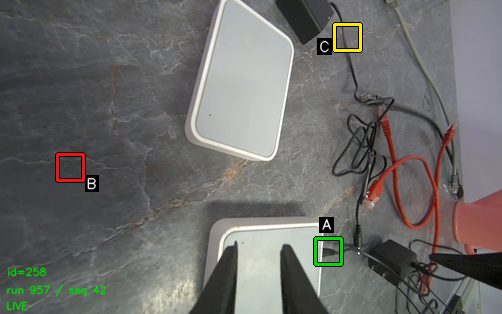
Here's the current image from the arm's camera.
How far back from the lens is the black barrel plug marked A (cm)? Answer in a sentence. It's roughly 20.8 centimeters from the lens.
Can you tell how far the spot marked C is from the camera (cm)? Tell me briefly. Roughly 23.7 centimeters.
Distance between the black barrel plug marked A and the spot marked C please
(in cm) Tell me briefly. Estimated: 25.4 centimeters.
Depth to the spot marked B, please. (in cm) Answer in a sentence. I'd say 10.6 centimeters.
